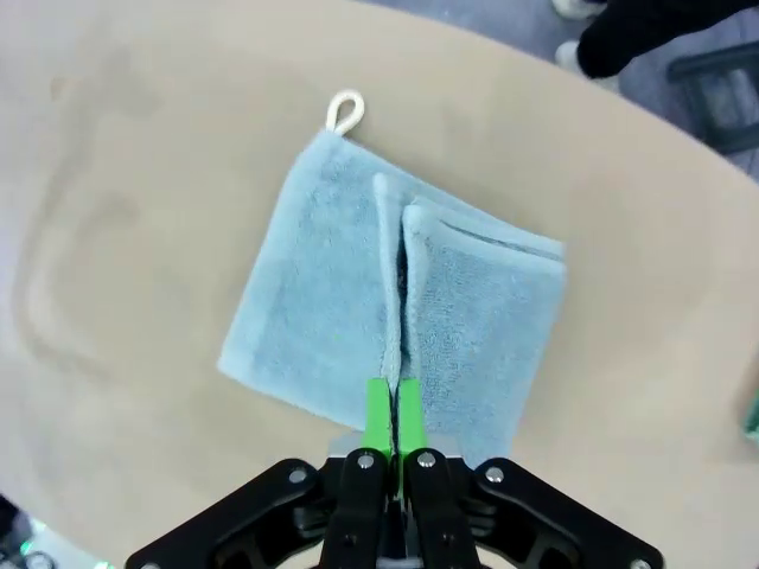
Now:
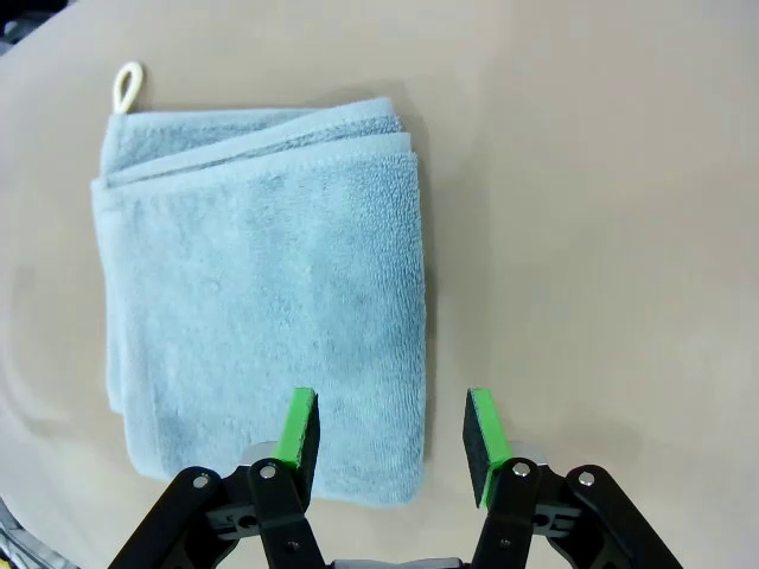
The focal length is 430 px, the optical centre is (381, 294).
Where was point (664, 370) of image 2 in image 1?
[618, 426]
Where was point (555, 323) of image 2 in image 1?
[574, 384]
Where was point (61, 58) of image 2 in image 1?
[270, 38]
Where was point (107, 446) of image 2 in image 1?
[153, 396]
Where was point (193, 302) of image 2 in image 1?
[344, 306]
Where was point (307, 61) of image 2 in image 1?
[502, 182]
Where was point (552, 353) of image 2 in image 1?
[566, 401]
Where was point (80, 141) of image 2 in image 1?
[271, 128]
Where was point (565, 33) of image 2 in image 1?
[638, 231]
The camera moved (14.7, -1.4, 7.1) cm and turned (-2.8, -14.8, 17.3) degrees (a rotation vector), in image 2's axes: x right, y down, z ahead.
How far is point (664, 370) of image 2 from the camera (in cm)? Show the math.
Same point in image 1: (618, 426)
Lens distortion: too large to triangulate
Depth ≈ 16.4 cm
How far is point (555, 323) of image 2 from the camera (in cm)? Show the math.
Same point in image 1: (574, 384)
Lens distortion: too large to triangulate
Depth ≈ 17.1 cm
